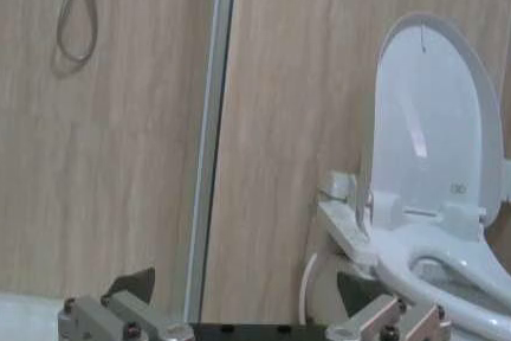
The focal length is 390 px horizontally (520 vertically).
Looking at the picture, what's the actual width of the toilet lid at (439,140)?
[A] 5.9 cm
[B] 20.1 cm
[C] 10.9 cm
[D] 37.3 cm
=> [D] 37.3 cm
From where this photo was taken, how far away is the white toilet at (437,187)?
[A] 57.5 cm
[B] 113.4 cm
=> [B] 113.4 cm
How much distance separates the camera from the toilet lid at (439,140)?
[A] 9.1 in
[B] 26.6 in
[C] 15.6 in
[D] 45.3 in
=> [D] 45.3 in
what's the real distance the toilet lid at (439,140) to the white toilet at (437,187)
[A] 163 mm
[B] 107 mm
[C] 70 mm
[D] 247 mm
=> [B] 107 mm
